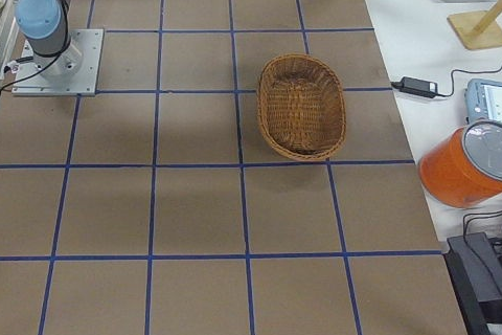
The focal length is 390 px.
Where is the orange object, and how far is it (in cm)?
(477, 162), 92.0 cm
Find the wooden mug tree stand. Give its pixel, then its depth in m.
(478, 30), 1.367 m
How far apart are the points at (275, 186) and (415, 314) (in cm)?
41.7
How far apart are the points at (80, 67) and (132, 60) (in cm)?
16.5
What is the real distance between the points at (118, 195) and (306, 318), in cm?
54.1
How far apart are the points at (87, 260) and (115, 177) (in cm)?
21.7
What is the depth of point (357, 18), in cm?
132.5
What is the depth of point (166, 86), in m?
1.192
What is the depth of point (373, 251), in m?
0.949
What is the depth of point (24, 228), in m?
0.981
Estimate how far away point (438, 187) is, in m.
1.040
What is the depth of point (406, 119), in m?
1.216
